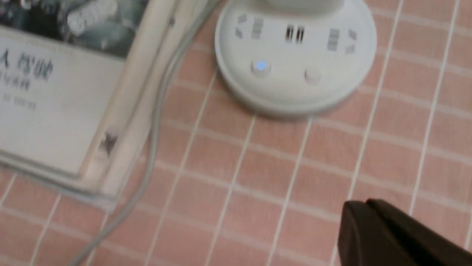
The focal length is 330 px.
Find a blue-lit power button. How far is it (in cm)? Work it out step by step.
Location: (261, 67)
Edges: (251, 68), (270, 68)
Apparent size = 270 - 251 = 19 px
Actual size ≈ 1.6 cm
Depth = focal length · actual size / apparent size = 330 · 1.6 / 19 = 27.8 cm
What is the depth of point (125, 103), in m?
0.281
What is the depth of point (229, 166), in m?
0.292
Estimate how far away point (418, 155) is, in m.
0.285
